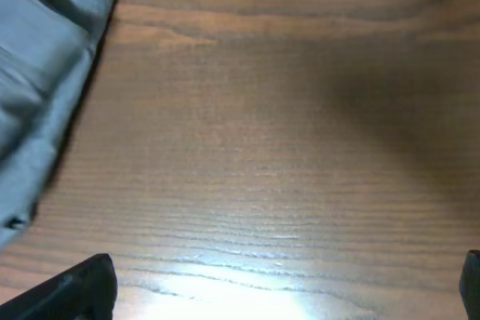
<question>I need the distance between the fingertips and the grey cloth at <25, 13>.</question>
<answer>~0.278 metres.</answer>
